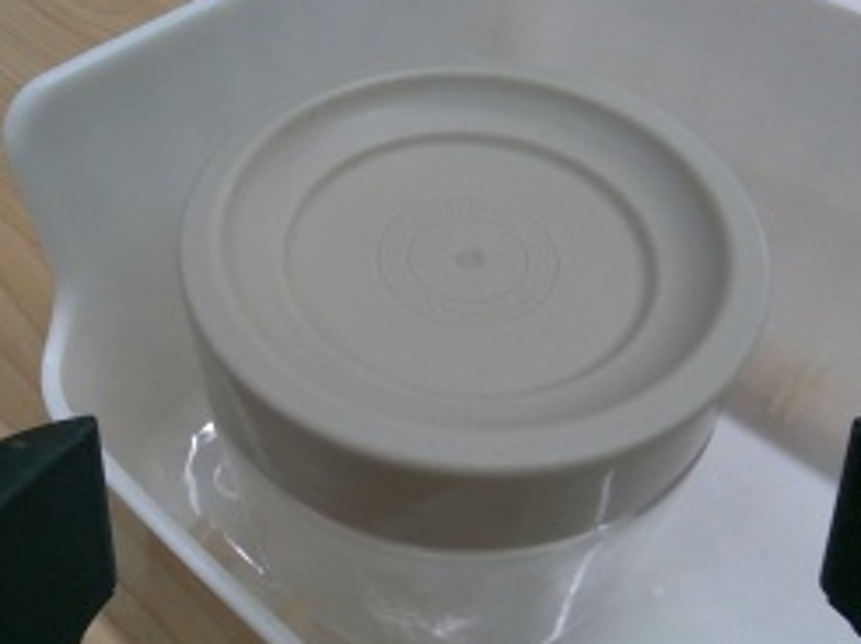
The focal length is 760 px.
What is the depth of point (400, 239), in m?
0.107
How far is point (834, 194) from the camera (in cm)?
15.5
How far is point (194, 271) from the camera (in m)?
0.097
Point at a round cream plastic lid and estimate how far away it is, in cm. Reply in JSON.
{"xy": [474, 246], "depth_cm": 10.6}
